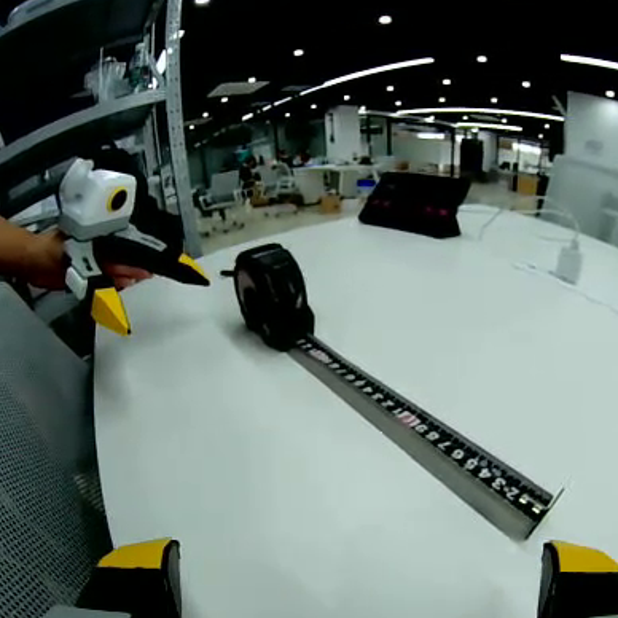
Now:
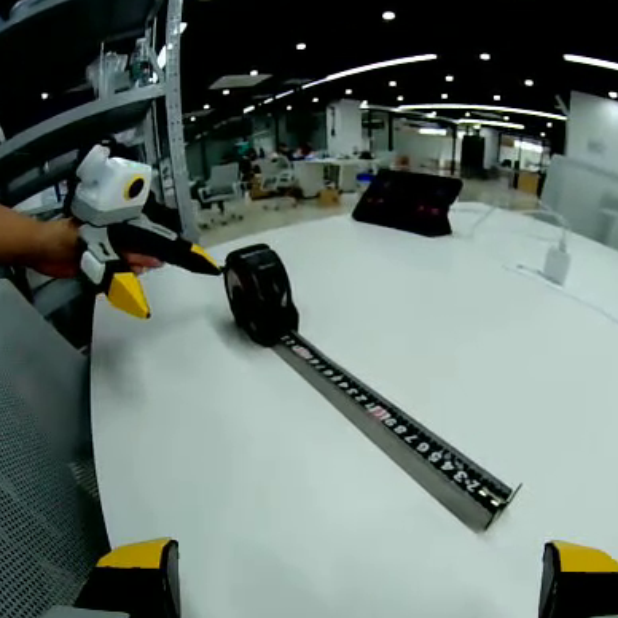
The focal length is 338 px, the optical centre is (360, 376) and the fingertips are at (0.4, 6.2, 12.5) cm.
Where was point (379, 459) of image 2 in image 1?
[406, 465]
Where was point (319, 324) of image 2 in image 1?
[334, 327]
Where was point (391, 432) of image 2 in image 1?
[421, 438]
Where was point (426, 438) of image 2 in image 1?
[460, 445]
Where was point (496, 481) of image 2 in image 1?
[536, 487]
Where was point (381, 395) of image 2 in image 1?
[409, 400]
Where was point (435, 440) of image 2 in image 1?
[470, 446]
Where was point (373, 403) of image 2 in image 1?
[401, 409]
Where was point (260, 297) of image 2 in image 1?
[274, 298]
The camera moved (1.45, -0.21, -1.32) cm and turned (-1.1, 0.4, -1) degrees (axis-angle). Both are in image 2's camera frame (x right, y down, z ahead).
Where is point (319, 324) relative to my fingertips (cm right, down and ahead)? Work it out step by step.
In image 1: (334, 327)
Lens distortion: small
Corrected for the turn = (334, 327) rotated by (1.1, -0.4, 1) degrees = (332, 320)
Shift in x = 332 − 319 = 13 px
Pixels from centre = 332 − 360 = -28 px
Depth = (focal length × move right − pixels from centre × move ahead) ÷ shift = (338 × 1.45 − (-28) × (-1.32)) ÷ 13 = (490.1 − 36.96) ÷ 13 = 453.14 ÷ 13 = 34.9 cm
Right of the camera = (x − centre x) × depth ÷ focal length = (319 − 360) × 34.9 ÷ 338 = -4.2 cm
Down from the camera = (y − centre y) × depth ÷ focal length = (324 − 376) × 34.9 ÷ 338 = -5.4 cm
From the fingertips = (right, down, depth) − fingertips = (-4.2, -5.4, 34.9) − (0.4, 6.2, 12.5) = (-4.6, -11.6, 22.4) cm
Is that point where the fingertips would close? no
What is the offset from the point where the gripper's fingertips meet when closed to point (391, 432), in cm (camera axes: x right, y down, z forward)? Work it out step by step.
In image 1: (421, 438)
Lens distortion: small
Corrected for the turn = (421, 438) rotated by (1.1, -0.4, 1) degrees = (417, 432)
Shift in x = 417 − 391 = 26 px
Pixels from centre = 417 − 360 = 57 px
Depth = (focal length × move right − pixels from centre × move ahead) ÷ shift = (338 × 1.45 − 57 × (-1.32)) ÷ 26 = (490.1 − (-75.24)) ÷ 26 = 565.34 ÷ 26 = 21.7 cm
Right of the camera = (x − centre x) × depth ÷ focal length = (391 − 360) × 21.7 ÷ 338 = 2.0 cm
Down from the camera = (y − centre y) × depth ÷ focal length = (432 − 376) × 21.7 ÷ 338 = 3.6 cm
From the fingertips = (right, down, depth) − fingertips = (2.0, 3.6, 21.7) − (0.4, 6.2, 12.5) = (1.6, -2.6, 9.2) cm
Is that point where the fingertips would close? no
